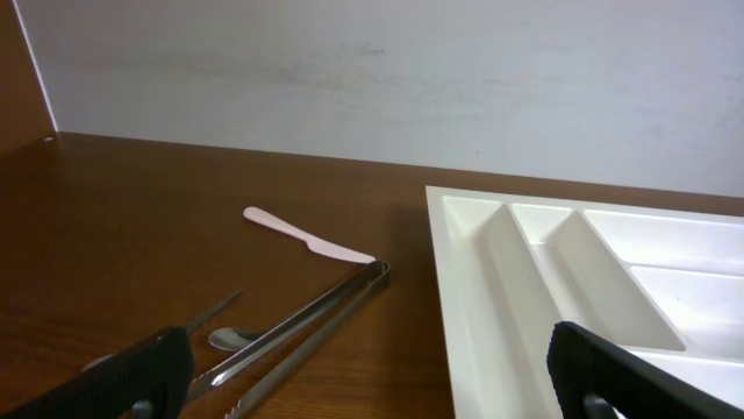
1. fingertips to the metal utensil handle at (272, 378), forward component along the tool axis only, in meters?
approx. 0.115 m
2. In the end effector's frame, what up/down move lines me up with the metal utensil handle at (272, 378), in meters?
down by 0.151 m
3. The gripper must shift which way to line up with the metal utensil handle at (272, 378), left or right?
left
